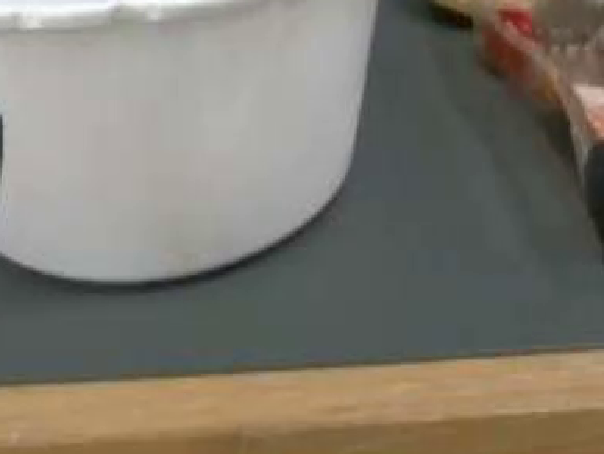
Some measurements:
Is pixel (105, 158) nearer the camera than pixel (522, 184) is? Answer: Yes.
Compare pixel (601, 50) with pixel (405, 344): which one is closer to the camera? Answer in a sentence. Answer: Pixel (405, 344) sits closer.
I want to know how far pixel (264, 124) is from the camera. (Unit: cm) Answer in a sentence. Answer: Pixel (264, 124) sits about 28.6 cm away.
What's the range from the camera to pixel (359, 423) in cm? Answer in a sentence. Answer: The depth is 26.7 cm.
